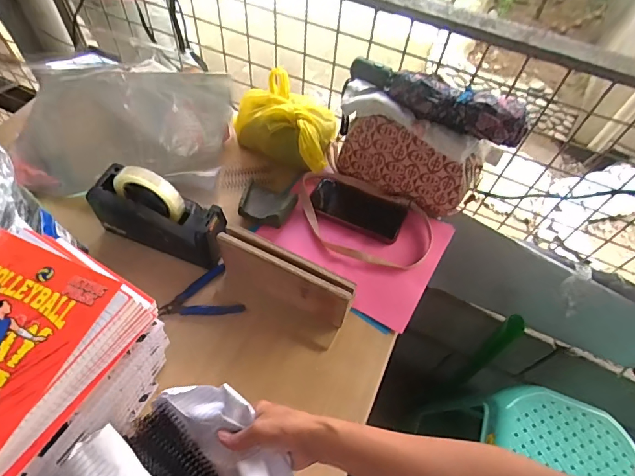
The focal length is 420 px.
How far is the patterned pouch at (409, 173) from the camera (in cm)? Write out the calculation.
Endpoints: (347, 134), (475, 186)
Actual span ~ 22.5 cm
Span in the image = sqrt((475 - 347)**2 + (186 - 134)**2) = 138 px
Distance from the camera = focal length * actual span / span in the image = 420 * 22.5 / 138 = 68.5 cm
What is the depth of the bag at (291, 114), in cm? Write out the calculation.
Endpoints: (241, 97), (334, 140)
Actual span ~ 18.2 cm
Span in the image = sqrt((334 - 241)**2 + (140 - 97)**2) = 102 px
Distance from the camera = focal length * actual span / span in the image = 420 * 18.2 / 102 = 74.9 cm
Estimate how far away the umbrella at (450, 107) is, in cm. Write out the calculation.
Endpoints: (350, 76), (528, 127)
Actual span ~ 27.0 cm
Span in the image = sqrt((528 - 350)**2 + (127 - 76)**2) = 185 px
Distance from the camera = focal length * actual span / span in the image = 420 * 27.0 / 185 = 61.3 cm
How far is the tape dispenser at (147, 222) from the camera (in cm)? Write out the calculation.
Endpoints: (85, 196), (219, 249)
Actual span ~ 21.3 cm
Span in the image = sqrt((219 - 85)**2 + (249 - 196)**2) = 144 px
Distance from the camera = focal length * actual span / span in the image = 420 * 21.3 / 144 = 62.1 cm
